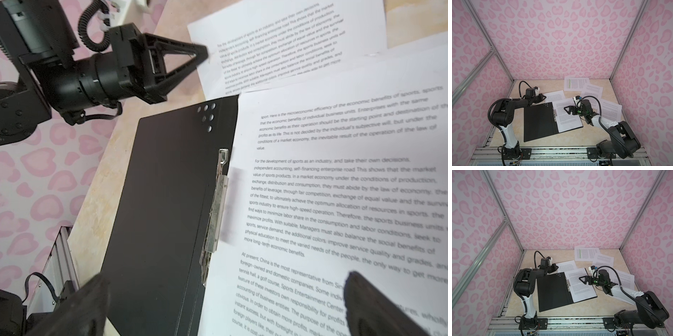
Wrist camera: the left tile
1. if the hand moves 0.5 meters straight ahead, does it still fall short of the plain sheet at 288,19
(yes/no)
no
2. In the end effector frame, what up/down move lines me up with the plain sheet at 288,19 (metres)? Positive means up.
+0.09
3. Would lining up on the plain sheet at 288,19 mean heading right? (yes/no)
yes
